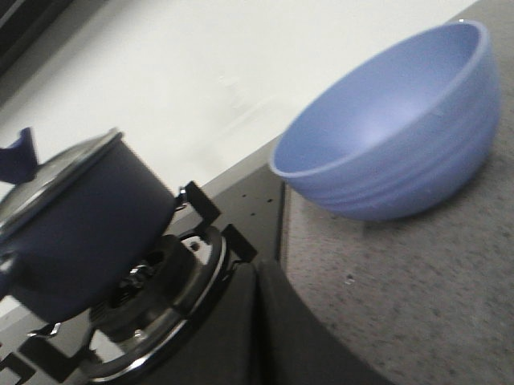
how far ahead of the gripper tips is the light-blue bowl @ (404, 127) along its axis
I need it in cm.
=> 8.0 cm
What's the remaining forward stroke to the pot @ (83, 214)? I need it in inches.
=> 6.6 in
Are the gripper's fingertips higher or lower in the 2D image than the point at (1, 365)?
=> higher
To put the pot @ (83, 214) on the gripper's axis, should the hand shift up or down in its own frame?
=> down
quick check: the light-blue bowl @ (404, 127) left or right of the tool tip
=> right
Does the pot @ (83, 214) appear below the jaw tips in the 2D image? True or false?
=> false
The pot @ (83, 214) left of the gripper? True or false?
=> true
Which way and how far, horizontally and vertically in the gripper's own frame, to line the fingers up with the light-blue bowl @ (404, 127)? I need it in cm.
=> 6.7 cm to the right, then 3.1 cm up
